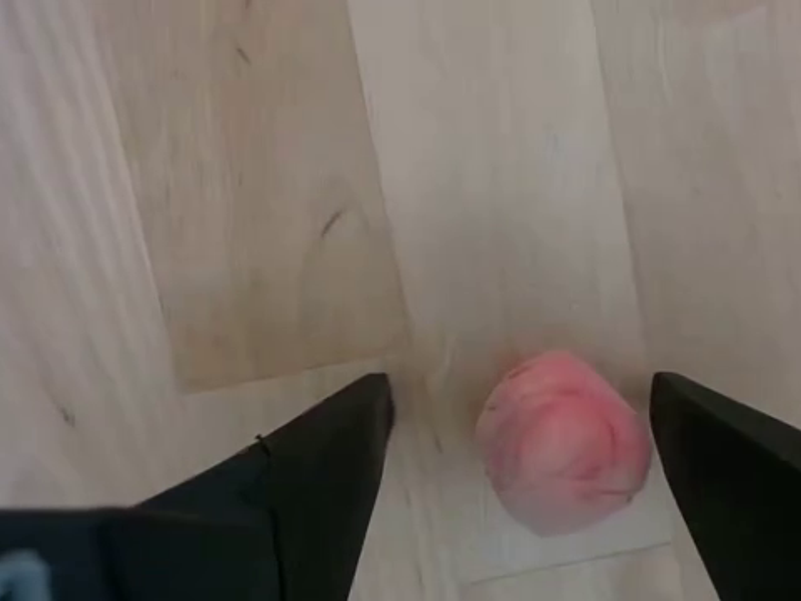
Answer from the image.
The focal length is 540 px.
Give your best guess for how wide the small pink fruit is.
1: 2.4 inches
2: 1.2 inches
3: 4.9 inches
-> 2: 1.2 inches
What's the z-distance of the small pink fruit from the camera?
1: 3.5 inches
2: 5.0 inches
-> 1: 3.5 inches
